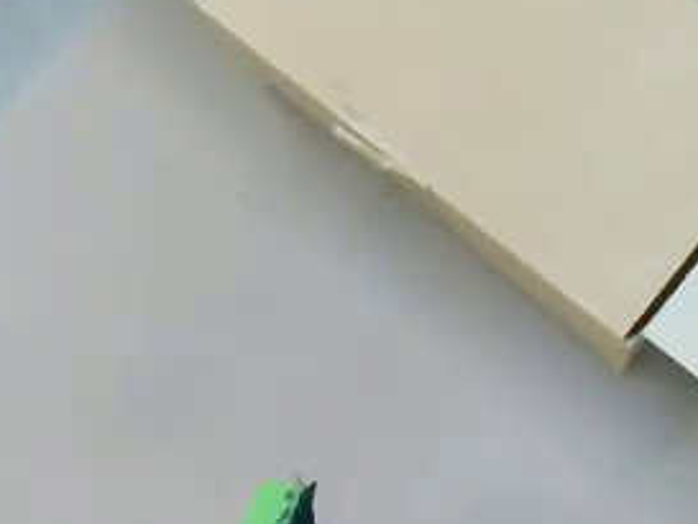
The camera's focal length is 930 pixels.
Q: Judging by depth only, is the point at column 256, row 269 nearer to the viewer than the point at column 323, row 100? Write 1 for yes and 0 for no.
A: 0
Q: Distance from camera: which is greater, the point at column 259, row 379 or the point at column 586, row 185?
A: point at column 259, row 379
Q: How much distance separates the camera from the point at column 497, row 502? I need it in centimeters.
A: 42.9
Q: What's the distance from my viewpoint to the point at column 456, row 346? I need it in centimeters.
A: 45.1
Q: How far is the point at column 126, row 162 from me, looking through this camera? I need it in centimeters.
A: 52.3
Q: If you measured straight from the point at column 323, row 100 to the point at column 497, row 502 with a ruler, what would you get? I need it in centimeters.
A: 20.4
